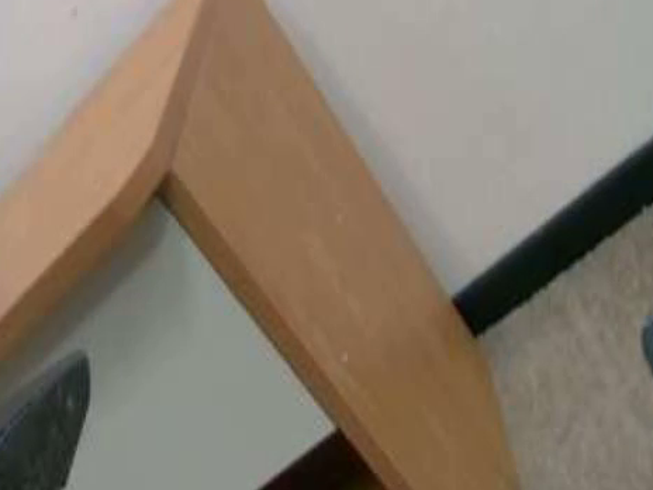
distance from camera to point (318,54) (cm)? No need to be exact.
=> 67
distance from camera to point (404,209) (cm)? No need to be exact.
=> 75
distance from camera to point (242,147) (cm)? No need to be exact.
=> 42
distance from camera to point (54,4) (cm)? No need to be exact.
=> 65
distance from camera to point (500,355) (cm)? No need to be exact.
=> 77
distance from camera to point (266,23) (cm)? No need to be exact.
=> 60
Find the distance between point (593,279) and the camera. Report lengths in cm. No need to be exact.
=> 75
